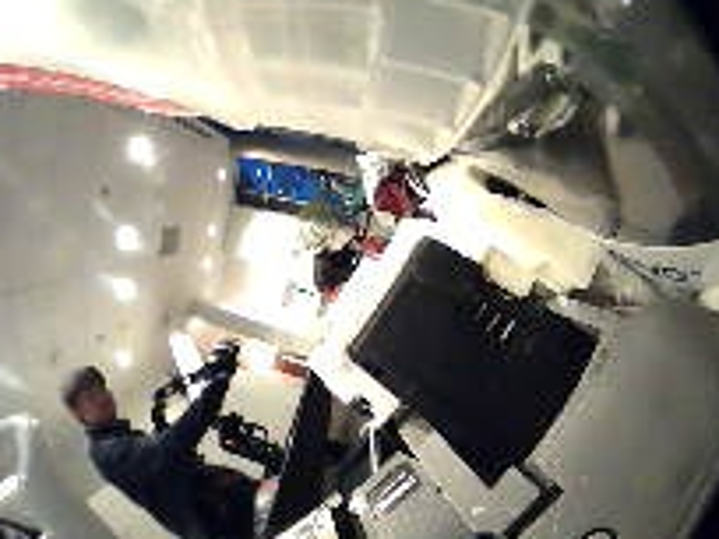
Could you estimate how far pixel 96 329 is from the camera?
271.3cm

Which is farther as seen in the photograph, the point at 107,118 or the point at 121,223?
the point at 121,223

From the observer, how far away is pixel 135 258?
3337 mm

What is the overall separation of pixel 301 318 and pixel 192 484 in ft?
18.20

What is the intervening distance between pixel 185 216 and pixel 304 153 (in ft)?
9.19

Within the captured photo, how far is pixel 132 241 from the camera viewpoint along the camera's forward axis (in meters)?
3.17

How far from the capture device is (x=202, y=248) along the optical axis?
205.62 inches

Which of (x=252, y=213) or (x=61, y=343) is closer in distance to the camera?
(x=61, y=343)

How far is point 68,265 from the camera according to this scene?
2.08m

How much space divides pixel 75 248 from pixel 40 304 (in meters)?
0.89

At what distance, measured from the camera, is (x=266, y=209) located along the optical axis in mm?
6194

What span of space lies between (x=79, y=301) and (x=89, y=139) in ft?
7.41

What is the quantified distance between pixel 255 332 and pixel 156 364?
2.36m

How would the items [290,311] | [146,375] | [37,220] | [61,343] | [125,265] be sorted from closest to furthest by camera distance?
[37,220]
[61,343]
[125,265]
[146,375]
[290,311]

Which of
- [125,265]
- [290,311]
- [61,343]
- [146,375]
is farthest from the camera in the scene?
[290,311]

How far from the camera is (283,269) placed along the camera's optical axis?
20.064 ft

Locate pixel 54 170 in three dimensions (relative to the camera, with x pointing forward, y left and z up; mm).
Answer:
(1604, 3305, 1195)

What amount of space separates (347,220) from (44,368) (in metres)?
6.22

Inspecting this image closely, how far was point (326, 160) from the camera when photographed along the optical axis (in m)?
5.30

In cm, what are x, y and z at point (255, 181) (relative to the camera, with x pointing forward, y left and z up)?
(609.5, 247.6, 222.3)

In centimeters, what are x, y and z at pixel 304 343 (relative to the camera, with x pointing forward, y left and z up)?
(597.5, 120.1, -171.6)

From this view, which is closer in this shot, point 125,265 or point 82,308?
point 82,308

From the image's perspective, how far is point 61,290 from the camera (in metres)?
2.01
